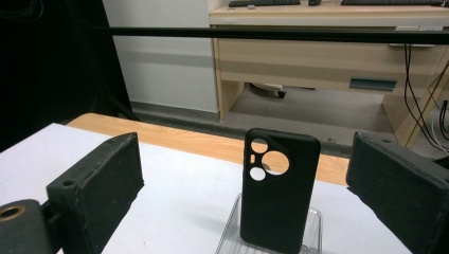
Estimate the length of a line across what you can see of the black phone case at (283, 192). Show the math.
Physical span: about 7.3 cm
Edges: (243, 186), (310, 196)
Span in pixels = sqrt((310 - 243)^2 + (196 - 186)^2) = 68 px
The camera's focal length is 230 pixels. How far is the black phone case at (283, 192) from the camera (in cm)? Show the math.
Depth = focal length * physical span / span in pixels = 230 * 7.3 / 68 = 24.7 cm
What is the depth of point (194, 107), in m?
1.74
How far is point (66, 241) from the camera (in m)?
0.06
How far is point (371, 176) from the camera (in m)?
0.08
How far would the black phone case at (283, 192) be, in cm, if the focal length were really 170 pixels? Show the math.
Depth = focal length * physical span / span in pixels = 170 * 7.3 / 68 = 18.2 cm
